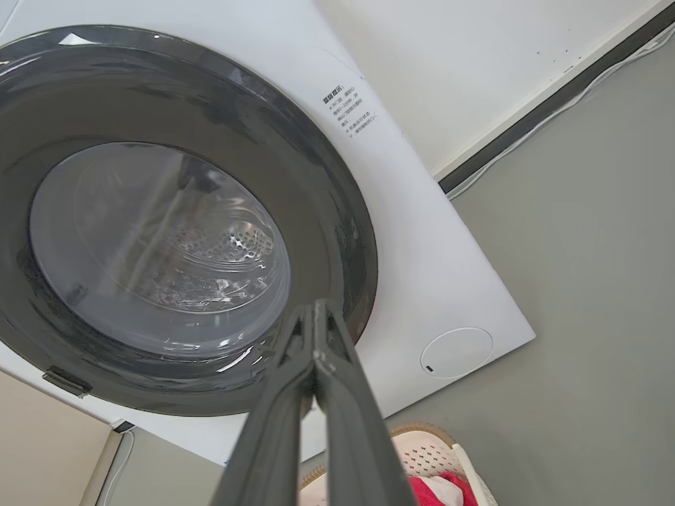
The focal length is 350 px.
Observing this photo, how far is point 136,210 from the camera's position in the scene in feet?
1.22

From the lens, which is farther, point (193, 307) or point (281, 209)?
point (193, 307)

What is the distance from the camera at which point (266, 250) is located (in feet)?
1.37

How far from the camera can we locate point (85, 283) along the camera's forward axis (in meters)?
0.40

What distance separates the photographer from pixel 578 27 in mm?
678

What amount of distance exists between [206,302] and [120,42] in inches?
12.16

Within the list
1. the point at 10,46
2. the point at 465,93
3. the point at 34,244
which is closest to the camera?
the point at 10,46

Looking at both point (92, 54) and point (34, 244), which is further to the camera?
point (34, 244)

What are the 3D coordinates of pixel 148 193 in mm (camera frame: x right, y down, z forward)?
(-210, -66, 362)

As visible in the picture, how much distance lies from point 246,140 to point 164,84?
7.7 cm

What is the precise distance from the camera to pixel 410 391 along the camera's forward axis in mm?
550

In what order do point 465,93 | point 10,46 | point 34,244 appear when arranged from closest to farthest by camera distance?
point 10,46 < point 34,244 < point 465,93

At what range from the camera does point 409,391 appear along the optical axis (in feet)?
1.80

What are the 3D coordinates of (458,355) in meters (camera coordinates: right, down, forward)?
(0.178, 0.153, 0.519)

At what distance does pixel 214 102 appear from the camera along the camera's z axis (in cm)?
27.5

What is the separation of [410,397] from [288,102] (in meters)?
0.47

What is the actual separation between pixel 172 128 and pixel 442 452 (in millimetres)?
458

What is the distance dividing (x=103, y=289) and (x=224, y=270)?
15.9 centimetres

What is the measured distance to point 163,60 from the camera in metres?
0.25

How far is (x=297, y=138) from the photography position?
295 mm

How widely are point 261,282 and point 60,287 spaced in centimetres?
24.7

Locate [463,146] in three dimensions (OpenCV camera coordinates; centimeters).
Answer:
(27.6, -23.3, 77.3)

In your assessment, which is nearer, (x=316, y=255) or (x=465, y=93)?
(x=316, y=255)
